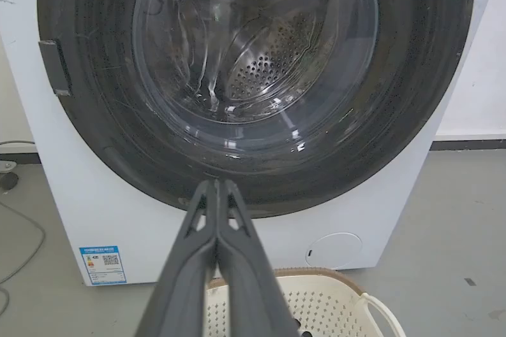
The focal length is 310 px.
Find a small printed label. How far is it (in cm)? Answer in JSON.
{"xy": [103, 260], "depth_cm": 59.2}
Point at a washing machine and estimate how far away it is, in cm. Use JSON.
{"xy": [250, 66], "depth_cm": 45.5}
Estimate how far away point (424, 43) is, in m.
0.369
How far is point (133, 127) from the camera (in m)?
0.421
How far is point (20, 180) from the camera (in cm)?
101.0
